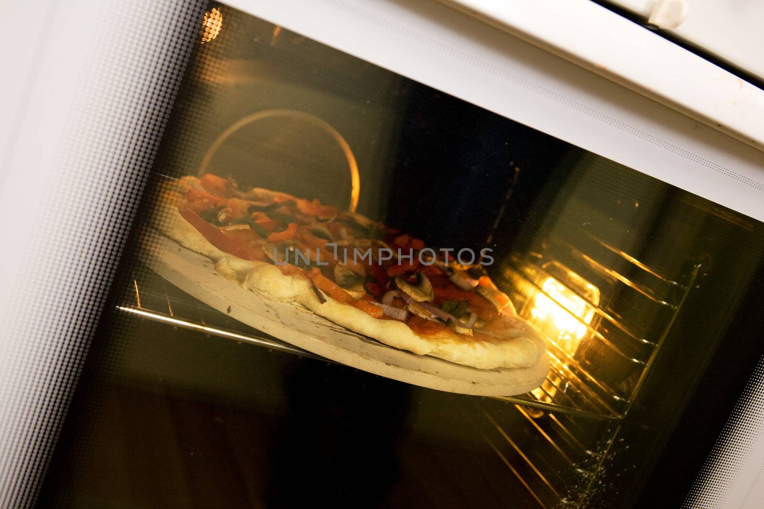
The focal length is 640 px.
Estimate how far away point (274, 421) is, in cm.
44.5
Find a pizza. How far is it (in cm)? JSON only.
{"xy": [347, 271], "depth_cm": 49.6}
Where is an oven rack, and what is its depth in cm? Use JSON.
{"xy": [220, 324], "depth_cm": 44.4}
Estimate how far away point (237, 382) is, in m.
0.431
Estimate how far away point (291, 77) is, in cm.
36.4
